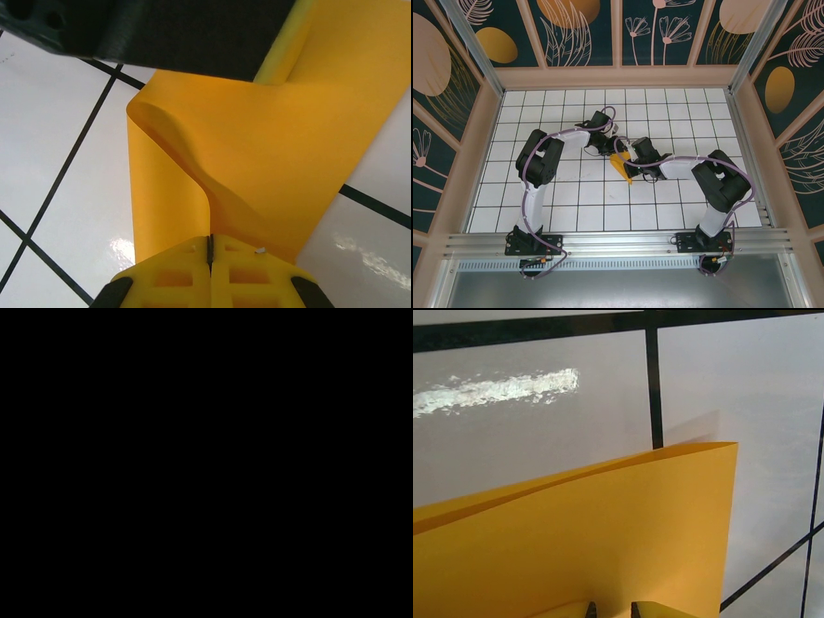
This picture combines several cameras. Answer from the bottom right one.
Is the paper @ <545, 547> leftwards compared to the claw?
yes
